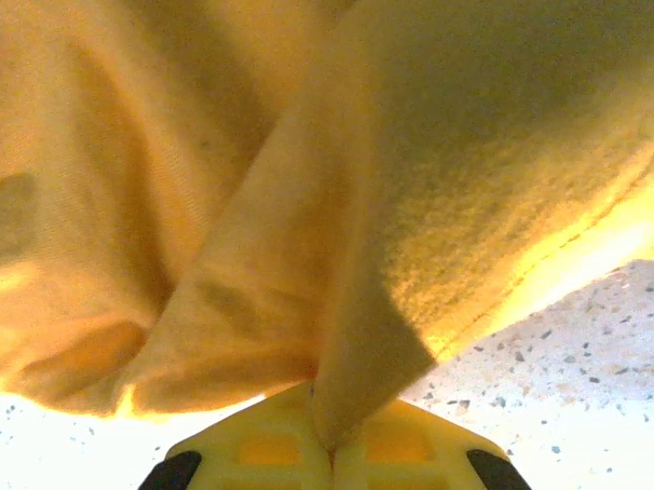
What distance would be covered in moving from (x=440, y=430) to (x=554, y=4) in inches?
2.81

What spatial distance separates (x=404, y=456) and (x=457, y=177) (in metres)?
0.048

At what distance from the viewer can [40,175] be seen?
0.094 m

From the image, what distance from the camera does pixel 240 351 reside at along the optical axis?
98 mm

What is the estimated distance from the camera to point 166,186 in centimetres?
9.2

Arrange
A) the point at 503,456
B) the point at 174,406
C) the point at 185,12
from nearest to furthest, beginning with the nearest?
the point at 503,456, the point at 185,12, the point at 174,406

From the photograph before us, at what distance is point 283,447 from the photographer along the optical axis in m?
0.070

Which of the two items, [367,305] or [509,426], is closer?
[367,305]

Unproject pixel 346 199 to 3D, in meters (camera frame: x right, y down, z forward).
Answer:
(0.004, -0.009, 0.081)

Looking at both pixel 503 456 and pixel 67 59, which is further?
pixel 67 59

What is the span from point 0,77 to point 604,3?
0.117 metres

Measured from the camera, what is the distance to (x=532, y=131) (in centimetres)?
7.0

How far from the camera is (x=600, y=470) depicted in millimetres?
98

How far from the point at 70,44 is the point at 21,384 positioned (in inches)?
3.70

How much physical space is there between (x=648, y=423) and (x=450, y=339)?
0.055m

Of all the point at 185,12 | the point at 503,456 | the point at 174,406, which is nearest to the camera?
the point at 503,456

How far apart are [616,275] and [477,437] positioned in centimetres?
4.5

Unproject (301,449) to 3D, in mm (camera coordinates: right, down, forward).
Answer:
(-4, 32, 65)

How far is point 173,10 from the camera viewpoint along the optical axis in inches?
3.26

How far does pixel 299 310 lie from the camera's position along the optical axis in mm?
91

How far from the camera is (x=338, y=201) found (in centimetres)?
8.2

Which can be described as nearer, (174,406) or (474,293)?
(474,293)

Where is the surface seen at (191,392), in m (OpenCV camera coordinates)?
(-0.033, 0.036, 0.103)
